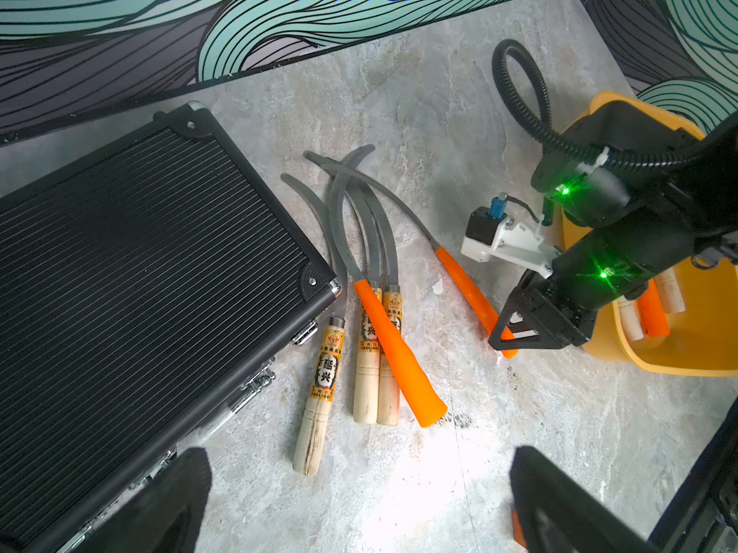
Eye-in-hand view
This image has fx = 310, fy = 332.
Question: Is it the case that the point at (345,338) is closer to the camera than the point at (669,280)?
Answer: Yes

Question: the depth at the point at (328,457)? In cm, please. Roughly is fine. Leave out the unit.
Answer: 30

Question: distance camera the point at (13,69)
In cm, please. Roughly is fine. Leave out the unit.
Answer: 25

